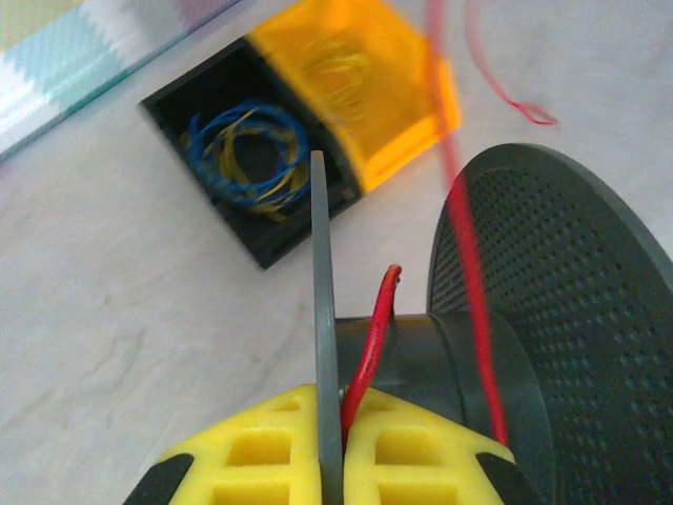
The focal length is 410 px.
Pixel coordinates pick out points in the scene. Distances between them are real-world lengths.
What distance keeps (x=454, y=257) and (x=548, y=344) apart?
0.070 metres

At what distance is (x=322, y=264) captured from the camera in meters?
0.080

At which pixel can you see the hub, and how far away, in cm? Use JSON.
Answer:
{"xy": [436, 352], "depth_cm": 13.2}

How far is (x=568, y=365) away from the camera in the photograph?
0.110 metres

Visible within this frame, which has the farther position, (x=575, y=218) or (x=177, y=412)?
(x=177, y=412)

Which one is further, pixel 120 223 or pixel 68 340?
pixel 120 223

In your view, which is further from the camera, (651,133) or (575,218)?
(651,133)

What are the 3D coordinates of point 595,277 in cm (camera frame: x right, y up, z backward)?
(6.5, -0.6, -10.0)

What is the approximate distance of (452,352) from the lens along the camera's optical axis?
13.2cm

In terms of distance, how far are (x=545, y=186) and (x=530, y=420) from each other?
0.067 meters

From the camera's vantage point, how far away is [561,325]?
0.113 metres

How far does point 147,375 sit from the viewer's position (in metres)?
0.378

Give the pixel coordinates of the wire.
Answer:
(470, 253)

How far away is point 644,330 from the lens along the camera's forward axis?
87 millimetres

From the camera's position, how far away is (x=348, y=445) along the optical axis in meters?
0.067

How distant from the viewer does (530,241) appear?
12.6 cm

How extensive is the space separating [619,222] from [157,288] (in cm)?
38.8

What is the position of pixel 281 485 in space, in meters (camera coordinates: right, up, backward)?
(-0.007, -0.033, -0.059)

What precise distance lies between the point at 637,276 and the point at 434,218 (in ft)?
1.071
